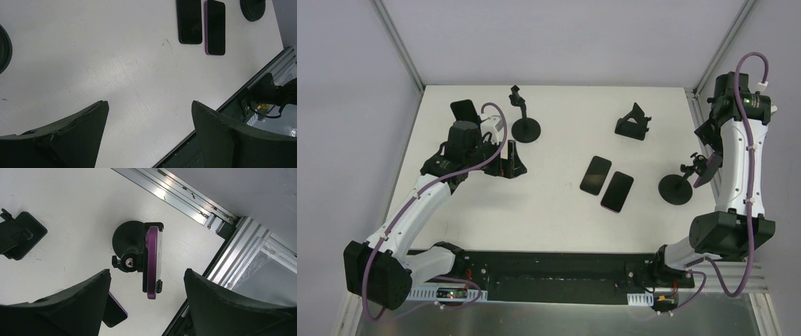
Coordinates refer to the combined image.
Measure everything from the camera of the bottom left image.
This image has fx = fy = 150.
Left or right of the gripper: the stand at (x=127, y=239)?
Left.
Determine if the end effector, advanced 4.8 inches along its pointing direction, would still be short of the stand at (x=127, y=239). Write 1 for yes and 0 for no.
1
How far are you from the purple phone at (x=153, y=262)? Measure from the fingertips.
Approx. 13 millimeters.
